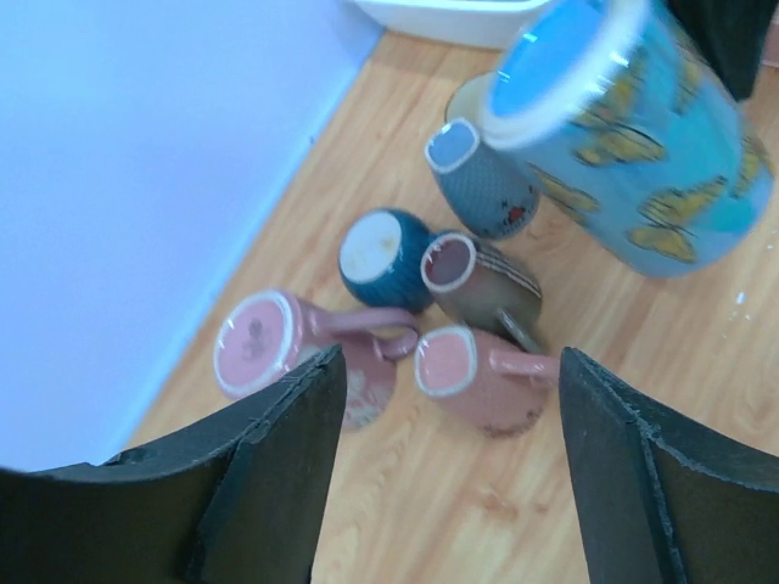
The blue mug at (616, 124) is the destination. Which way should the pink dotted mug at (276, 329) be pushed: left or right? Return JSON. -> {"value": "right"}
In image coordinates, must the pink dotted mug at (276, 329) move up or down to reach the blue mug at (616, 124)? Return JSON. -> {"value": "up"}
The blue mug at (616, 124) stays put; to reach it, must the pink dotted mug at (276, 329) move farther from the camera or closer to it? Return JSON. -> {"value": "closer"}
